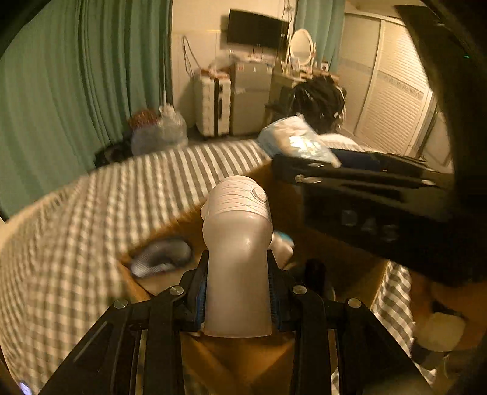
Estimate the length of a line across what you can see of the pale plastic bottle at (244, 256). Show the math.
Real size ≈ 3.1 cm
Endpoints: (209, 257), (266, 256)
Size in the image = √((266 − 209)² + (257 − 256)²) = 57 px
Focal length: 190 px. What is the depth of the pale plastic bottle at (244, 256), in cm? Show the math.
Distance = focal length × real size ÷ size in the image = 190 × 3.1 ÷ 57 = 10.3 cm
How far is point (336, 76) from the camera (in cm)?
160.7
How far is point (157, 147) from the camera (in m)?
1.409
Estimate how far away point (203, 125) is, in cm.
161.0
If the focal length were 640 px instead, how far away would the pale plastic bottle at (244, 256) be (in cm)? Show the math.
Distance = focal length × real size ÷ size in the image = 640 × 3.1 ÷ 57 = 34.8 cm
